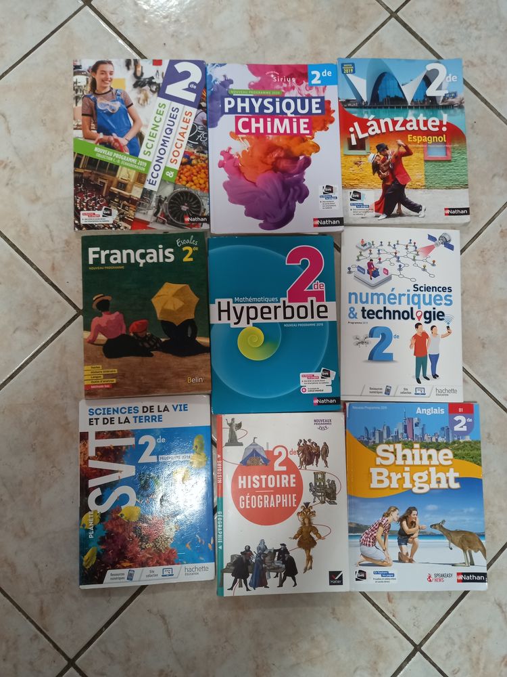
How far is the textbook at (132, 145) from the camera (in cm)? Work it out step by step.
Edge pixels: (140, 59), (140, 230)
Physical span ~ 27.4 cm
Apparent span = 230 - 59 = 171 px
Focal length ~ 490 px
Depth = focal length * physical span / apparent span = 490 * 27.4 / 171 = 78.5 cm
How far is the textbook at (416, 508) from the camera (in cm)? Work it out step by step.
Edge pixels: (415, 403), (415, 590)
Physical span ~ 29.1 cm
Apparent span = 590 - 403 = 187 px
Depth = focal length * physical span / apparent span = 490 * 29.1 / 187 = 76.3 cm
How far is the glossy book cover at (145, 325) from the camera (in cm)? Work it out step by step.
Edge pixels: (145, 232), (145, 396)
Physical span ~ 25.4 cm
Apparent span = 396 - 232 = 164 px
Depth = focal length * physical span / apparent span = 490 * 25.4 / 164 = 75.9 cm
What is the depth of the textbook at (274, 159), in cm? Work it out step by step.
Edge pixels: (274, 64), (274, 233)
Physical span ~ 27.4 cm
Apparent span = 233 - 64 = 169 px
Depth = focal length * physical span / apparent span = 490 * 27.4 / 169 = 79.4 cm
